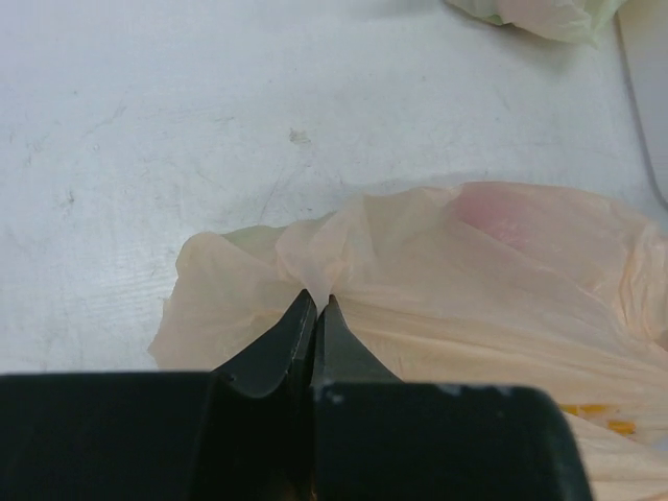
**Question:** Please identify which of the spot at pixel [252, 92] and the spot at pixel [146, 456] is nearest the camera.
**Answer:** The spot at pixel [146, 456]

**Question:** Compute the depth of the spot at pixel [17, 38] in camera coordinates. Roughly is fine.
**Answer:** 33 centimeters

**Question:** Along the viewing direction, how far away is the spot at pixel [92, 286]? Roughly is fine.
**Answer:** 32 centimeters

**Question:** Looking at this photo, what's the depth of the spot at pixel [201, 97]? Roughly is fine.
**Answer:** 36 centimeters

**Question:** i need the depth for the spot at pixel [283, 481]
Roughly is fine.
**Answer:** 7 centimeters

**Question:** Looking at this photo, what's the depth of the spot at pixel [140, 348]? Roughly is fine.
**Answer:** 33 centimeters

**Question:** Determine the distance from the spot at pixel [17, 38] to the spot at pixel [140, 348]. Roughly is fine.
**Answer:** 27 centimeters

